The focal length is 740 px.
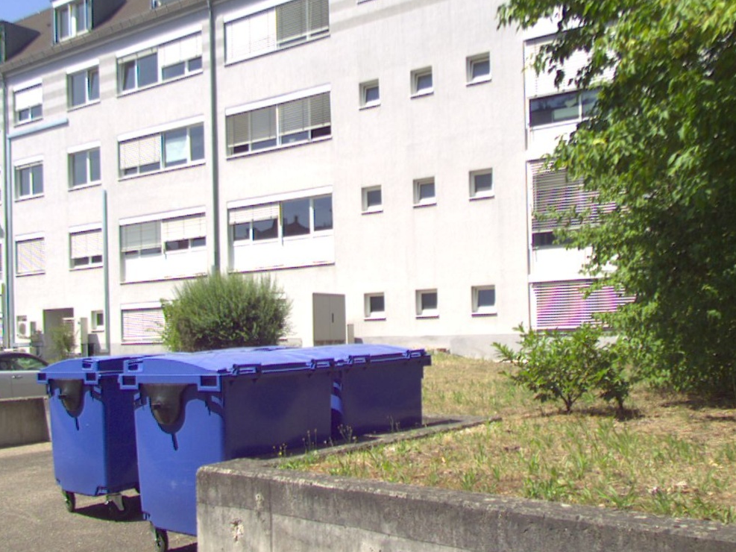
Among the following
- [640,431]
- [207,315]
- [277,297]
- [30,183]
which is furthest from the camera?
[30,183]

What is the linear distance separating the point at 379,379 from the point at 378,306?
632 inches

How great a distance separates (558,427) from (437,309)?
50.1ft

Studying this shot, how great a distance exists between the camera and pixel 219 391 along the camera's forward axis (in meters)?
4.32

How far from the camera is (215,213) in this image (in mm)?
24981

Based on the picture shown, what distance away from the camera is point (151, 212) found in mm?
26594

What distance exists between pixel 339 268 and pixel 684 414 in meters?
16.6

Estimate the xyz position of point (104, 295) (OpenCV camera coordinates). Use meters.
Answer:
(-9.97, 0.69, 27.66)

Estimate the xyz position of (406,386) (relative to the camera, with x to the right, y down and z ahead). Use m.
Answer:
(0.31, 0.87, 6.03)

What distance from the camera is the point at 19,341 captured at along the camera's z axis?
96.6ft

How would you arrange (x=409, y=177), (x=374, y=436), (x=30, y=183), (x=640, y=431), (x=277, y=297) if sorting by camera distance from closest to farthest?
1. (x=640, y=431)
2. (x=374, y=436)
3. (x=277, y=297)
4. (x=409, y=177)
5. (x=30, y=183)

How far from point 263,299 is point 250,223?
5.65m

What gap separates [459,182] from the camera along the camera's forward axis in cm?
2072

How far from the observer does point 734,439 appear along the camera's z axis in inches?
186

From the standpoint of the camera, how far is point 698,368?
812cm

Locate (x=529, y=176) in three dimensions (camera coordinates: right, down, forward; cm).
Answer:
(416, -249, 1974)

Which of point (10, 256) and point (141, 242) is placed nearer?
point (141, 242)

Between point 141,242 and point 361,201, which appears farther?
point 141,242

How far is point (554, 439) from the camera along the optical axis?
4846mm

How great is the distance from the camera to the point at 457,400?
8498 millimetres

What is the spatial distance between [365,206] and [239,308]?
5836 millimetres

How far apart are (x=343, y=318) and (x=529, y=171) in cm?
694

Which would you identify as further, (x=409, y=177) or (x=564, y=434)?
(x=409, y=177)
